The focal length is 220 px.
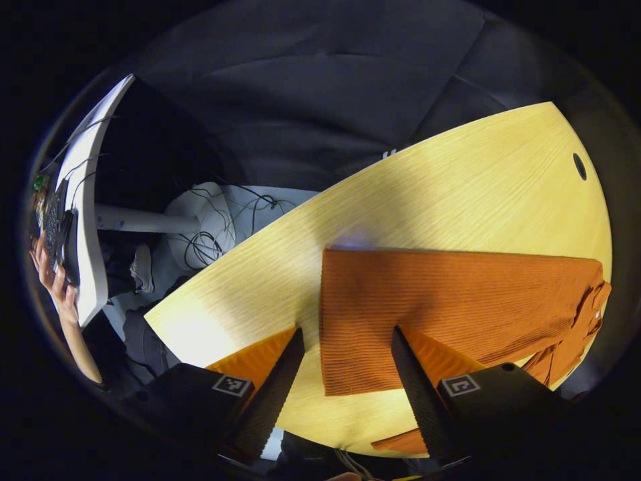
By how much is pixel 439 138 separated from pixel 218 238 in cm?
103.7

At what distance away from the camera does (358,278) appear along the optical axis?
5.08 inches

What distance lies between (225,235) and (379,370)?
998 mm

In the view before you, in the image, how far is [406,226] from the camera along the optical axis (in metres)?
0.130

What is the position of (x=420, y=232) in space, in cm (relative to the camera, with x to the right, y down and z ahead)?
(6.6, -0.6, 13.0)

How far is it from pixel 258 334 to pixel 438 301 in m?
0.131

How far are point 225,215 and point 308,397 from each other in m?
0.981

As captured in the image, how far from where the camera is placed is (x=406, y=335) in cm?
11.1

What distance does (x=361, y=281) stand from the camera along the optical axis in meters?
0.129

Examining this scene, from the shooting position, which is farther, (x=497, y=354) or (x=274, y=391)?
(x=497, y=354)

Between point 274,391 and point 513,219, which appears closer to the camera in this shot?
point 274,391

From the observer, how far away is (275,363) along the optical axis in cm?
9.4

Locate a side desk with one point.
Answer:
[86, 220]

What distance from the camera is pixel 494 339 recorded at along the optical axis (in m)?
0.117

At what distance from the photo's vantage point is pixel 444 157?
0.128m

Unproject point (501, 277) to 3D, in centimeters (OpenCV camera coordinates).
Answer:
(14.1, 3.3, 12.1)

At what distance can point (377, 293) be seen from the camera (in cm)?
12.7
